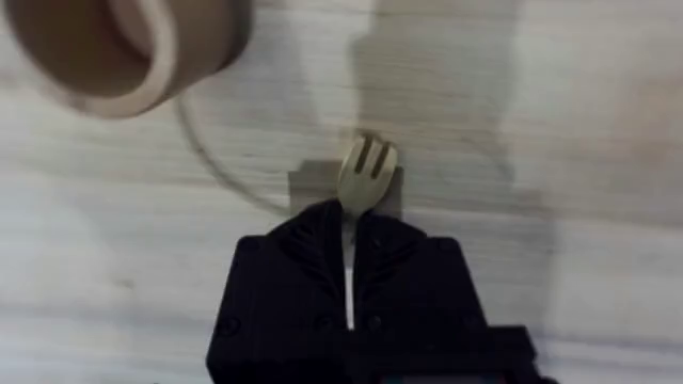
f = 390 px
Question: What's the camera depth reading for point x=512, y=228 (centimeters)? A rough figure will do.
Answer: 21 cm.

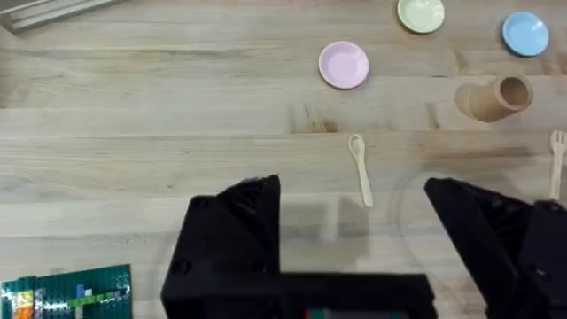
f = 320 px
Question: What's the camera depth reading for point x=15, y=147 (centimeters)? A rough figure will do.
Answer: 46 cm.

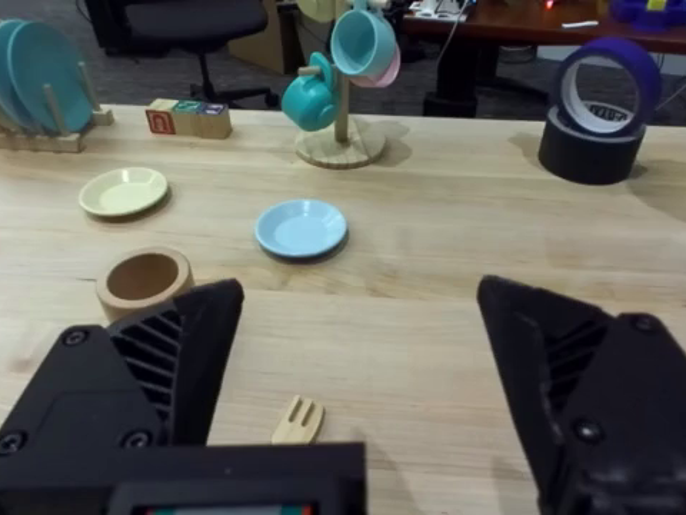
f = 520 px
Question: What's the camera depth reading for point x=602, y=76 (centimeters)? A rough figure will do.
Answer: 256 cm.

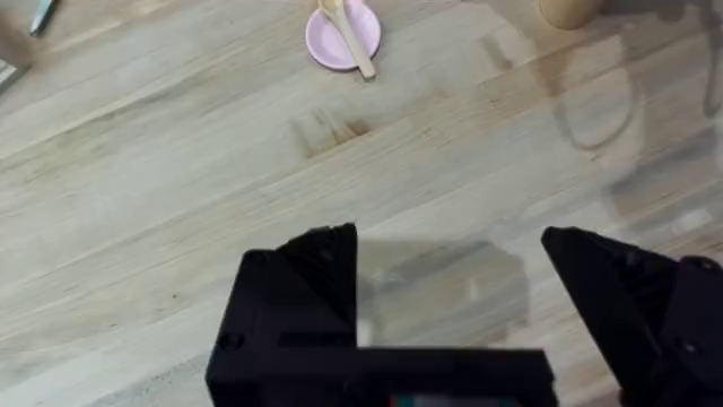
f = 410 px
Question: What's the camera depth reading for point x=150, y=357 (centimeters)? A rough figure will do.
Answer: 41 cm.

